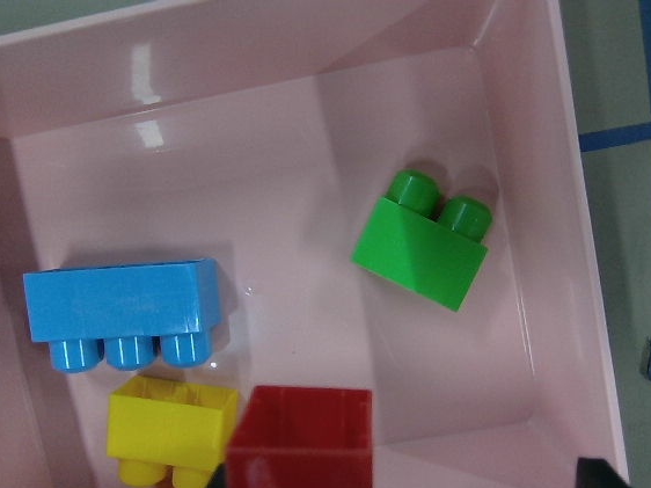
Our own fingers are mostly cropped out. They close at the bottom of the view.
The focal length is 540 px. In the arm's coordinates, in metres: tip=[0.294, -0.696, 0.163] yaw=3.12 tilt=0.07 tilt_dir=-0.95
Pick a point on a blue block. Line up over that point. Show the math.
Blue block: pixel (112, 310)
Spot straight below the gripper: (401, 367)
Error right in the image ≈ -0.152 m
Error up in the image ≈ 0.040 m
Image right, in the arm's axes = (cos(yaw), sin(yaw)) = (cos(3.12), sin(3.12)) = (-1.000, 0.022)
Image up, in the arm's axes = (-sin(yaw), cos(yaw)) = (-0.022, -1.000)
Move = error right * image right + error up * image up = -0.152 * (-1.000, 0.022) + 0.040 * (-0.022, -1.000) = (0.151, -0.043) m
Target = tip + move = (0.294, -0.696) + (0.151, -0.043) = (0.445, -0.739) m
Length of the move = sqrt(0.151^2 + (-0.043)^2) = 0.157 m
Lined up to begin with (within 0.02 m)? 0.157 >= 0.02, so no
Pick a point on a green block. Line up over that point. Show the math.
Green block: pixel (433, 257)
Spot straight below the gripper: (401, 367)
Error right in the image ≈ 0.017 m
Error up in the image ≈ 0.065 m
Image right, in the arm's axes = (cos(yaw), sin(yaw)) = (cos(3.12), sin(3.12)) = (-1.000, 0.022)
Image up, in the arm's axes = (-sin(yaw), cos(yaw)) = (-0.022, -1.000)
Move = error right * image right + error up * image up = 0.017 * (-1.000, 0.022) + 0.065 * (-0.022, -1.000) = (-0.018, -0.065) m
Target = tip + move = (0.294, -0.696) + (-0.018, -0.065) = (0.276, -0.761) m
Length of the move = sqrt((-0.018)^2 + (-0.065)^2) = 0.067 m
Lined up to begin with (within 0.02 m)? 0.067 >= 0.02, so no
